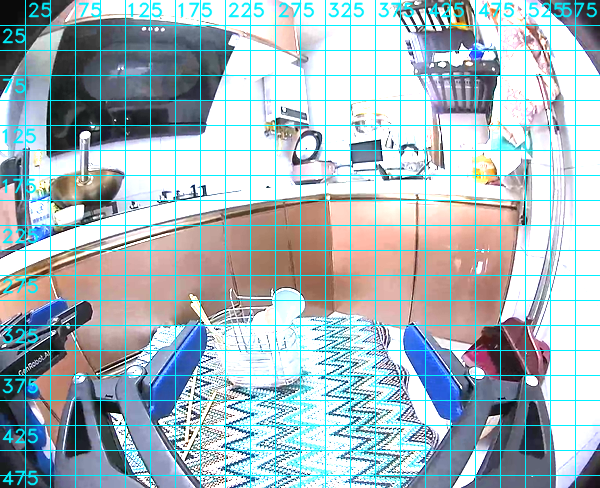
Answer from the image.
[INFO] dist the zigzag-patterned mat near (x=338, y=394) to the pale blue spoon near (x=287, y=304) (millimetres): 183
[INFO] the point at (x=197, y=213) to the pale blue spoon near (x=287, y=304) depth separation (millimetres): 272
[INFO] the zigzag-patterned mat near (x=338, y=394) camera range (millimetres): 344
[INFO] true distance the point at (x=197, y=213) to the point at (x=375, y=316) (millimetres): 982
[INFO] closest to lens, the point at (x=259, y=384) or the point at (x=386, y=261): point at (x=259, y=384)
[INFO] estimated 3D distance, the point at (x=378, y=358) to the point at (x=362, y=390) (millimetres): 90
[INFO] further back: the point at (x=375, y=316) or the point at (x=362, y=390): point at (x=375, y=316)
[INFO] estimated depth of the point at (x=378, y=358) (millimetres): 416
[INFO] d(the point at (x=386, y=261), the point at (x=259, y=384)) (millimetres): 840
